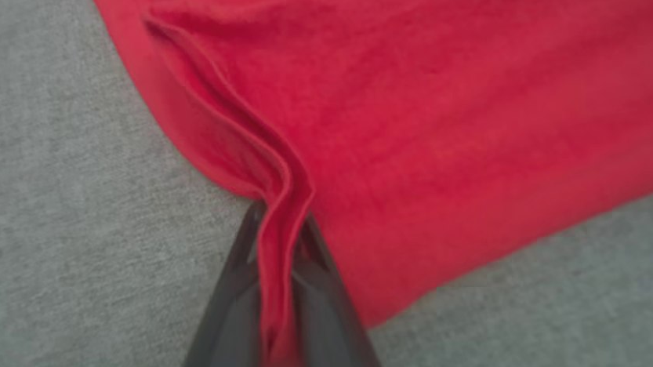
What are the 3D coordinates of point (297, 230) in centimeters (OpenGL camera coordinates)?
(-0.7, -1.1, -8.7)

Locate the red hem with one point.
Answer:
[288,189]

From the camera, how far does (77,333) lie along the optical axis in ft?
0.288

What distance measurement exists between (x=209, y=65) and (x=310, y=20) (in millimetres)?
31

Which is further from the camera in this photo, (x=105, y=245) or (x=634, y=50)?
(x=634, y=50)

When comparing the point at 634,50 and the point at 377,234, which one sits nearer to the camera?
the point at 377,234

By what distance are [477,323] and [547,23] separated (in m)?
0.087

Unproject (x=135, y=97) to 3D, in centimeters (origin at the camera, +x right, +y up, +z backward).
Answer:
(-5.7, 2.6, -10.9)

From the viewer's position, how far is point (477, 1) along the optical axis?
11.4 centimetres

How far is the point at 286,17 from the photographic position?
108 mm

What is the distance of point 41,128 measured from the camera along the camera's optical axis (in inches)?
4.10

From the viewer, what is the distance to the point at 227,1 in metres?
0.119

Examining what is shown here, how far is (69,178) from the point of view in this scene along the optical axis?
0.328 feet

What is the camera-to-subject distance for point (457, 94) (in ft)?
0.356

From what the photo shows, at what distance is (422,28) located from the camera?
0.112 m

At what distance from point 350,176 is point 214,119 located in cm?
4.0
